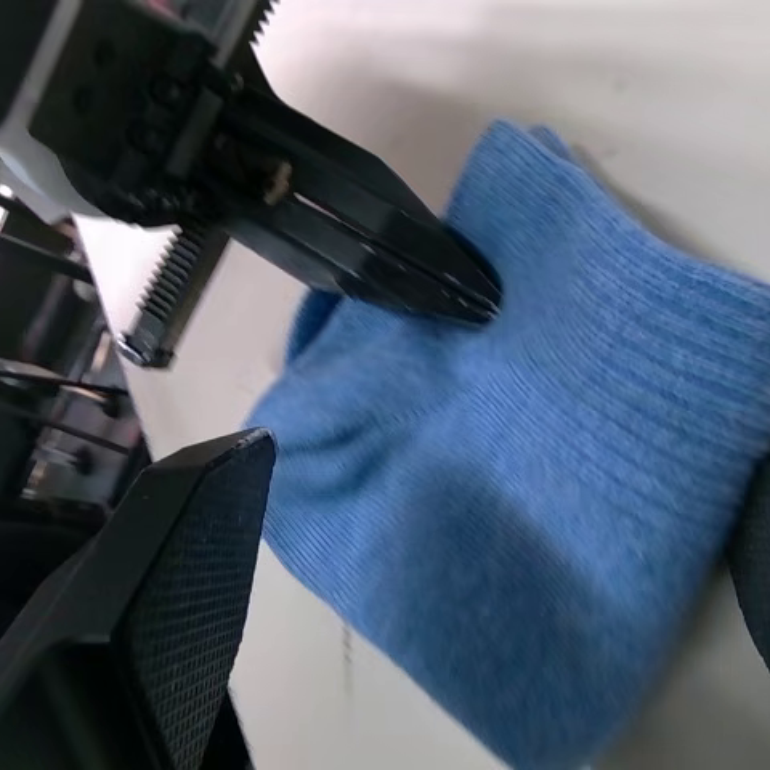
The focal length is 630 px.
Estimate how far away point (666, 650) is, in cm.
9.1
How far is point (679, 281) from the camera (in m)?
0.092
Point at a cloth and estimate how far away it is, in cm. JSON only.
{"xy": [506, 496], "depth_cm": 10.6}
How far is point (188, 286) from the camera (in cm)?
16.3
